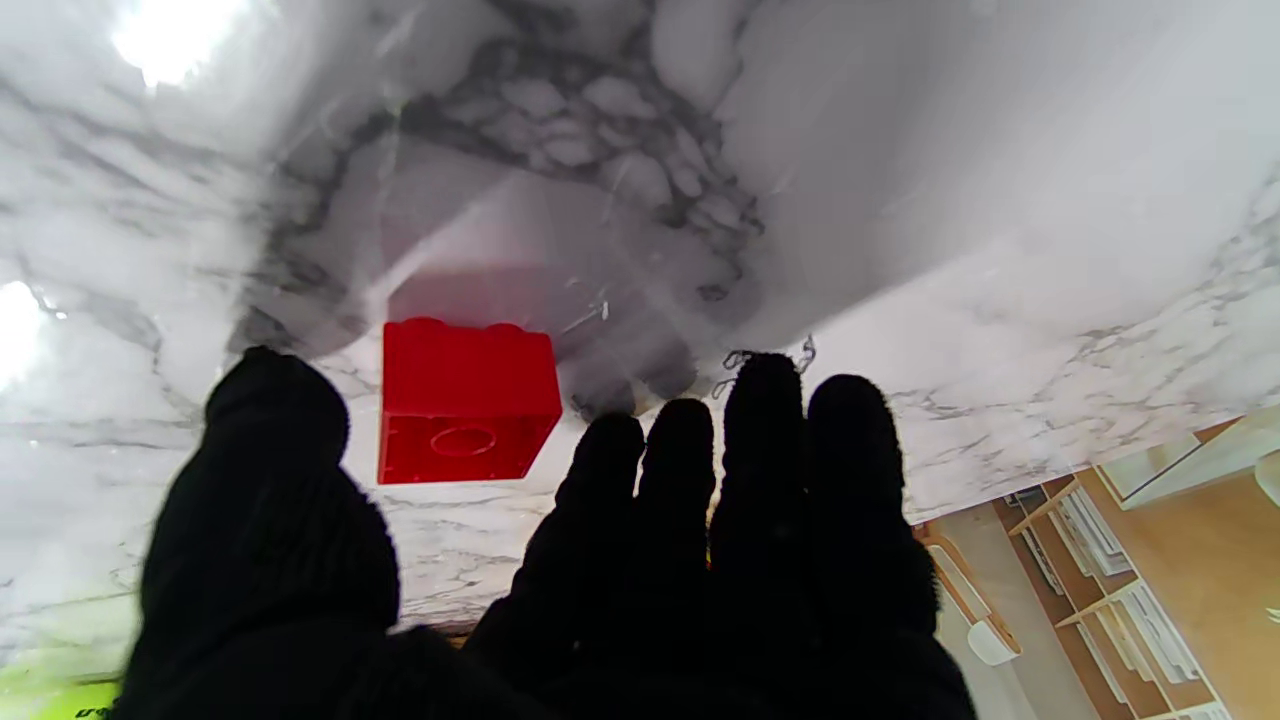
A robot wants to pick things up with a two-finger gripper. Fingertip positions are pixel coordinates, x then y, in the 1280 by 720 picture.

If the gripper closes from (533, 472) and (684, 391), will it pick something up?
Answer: No

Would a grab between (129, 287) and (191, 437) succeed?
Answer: No

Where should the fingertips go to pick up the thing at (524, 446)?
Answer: [[315, 375], [578, 383]]

